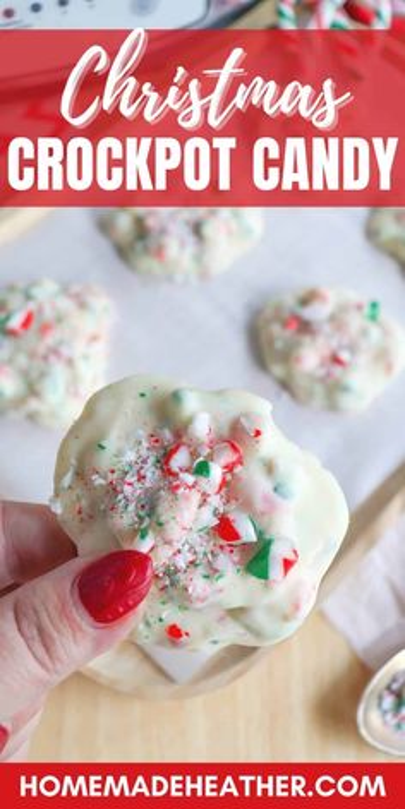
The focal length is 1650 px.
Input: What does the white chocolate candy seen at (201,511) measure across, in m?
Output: The white chocolate candy seen at (201,511) is approximately 0.055 m in width.
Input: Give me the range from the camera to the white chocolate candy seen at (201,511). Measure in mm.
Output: The distance between the lens and the white chocolate candy seen at (201,511) is 298 mm.
